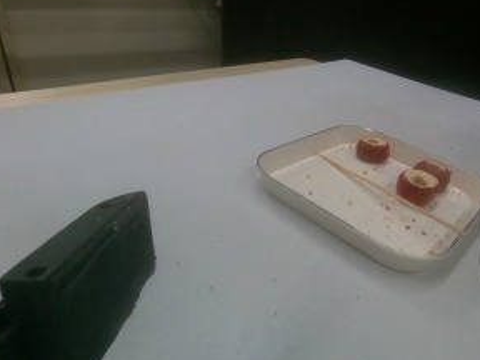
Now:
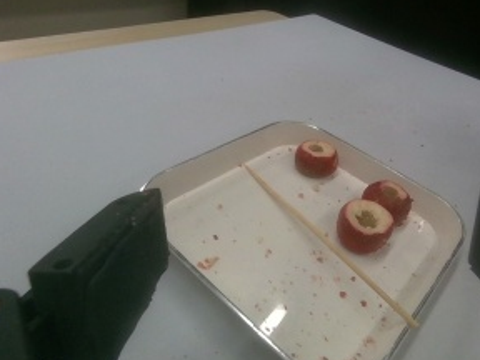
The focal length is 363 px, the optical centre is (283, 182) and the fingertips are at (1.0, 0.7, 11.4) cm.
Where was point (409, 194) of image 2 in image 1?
[448, 168]
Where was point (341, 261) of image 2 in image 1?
[405, 207]
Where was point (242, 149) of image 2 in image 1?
[316, 143]
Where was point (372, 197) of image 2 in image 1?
[421, 168]
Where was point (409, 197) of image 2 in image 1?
[448, 170]
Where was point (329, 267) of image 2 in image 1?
[395, 213]
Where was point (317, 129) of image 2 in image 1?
[370, 130]
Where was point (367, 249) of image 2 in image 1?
[422, 200]
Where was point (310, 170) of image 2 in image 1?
[369, 157]
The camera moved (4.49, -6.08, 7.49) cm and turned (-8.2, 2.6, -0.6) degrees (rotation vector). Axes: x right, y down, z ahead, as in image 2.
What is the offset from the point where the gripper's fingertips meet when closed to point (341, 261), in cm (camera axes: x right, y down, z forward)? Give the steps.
Match in image 1: (405, 207)
Lens distortion: small
With the camera's turn undone = (405, 207) rotated by (8.2, -2.6, 0.6) degrees = (387, 156)
Shift in y = 156 - 261 = -105 px
Pixels from centre = 156 - 182 = -26 px
Depth = (focal length * move down - pixels from centre * move ahead) / shift = (363 * (-6.08) - (-26) * 7.49) / (-105) = (-2207.04 - (-194.74)) / (-105) = -2012.3 / (-105) = 19.2 cm
Right of the camera = (x - centre x) * depth / focal length = (341 - 283) * 19.2 / 363 = 3.1 cm
Down from the camera = (y - centre y) * depth / focal length = (261 - 182) * 19.2 / 363 = 4.2 cm
From the fingertips = (right, down, depth) - fingertips = (3.1, 4.2, 19.2) - (1.0, 0.7, 11.4) = (2.1, 3.5, 7.8) cm
Would closing now pinch that exact spot? no
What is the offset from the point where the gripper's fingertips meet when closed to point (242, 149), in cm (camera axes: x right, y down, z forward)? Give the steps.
Match in image 1: (316, 143)
Lens distortion: small
With the camera's turn undone = (316, 143) rotated by (8.2, -2.6, 0.6) degrees = (301, 90)
Shift in x = 301 - 242 = 59 px
Pixels from centre = 301 - 283 = 18 px
Depth = (focal length * move right - pixels from centre * move ahead) / shift = (363 * 4.49 - 18 * 7.49) / 59 = (1629.87 - 134.82) / 59 = 1495.05 / 59 = 25.3 cm
Right of the camera = (x - centre x) * depth / focal length = (242 - 283) * 25.3 / 363 = -2.9 cm
Down from the camera = (y - centre y) * depth / focal length = (149 - 182) * 25.3 / 363 = -2.3 cm
From the fingertips = (right, down, depth) - fingertips = (-2.9, -2.3, 25.3) - (1.0, 0.7, 11.4) = (-3.9, -3.0, 13.9) cm
Would closing now pinch that exact spot? no
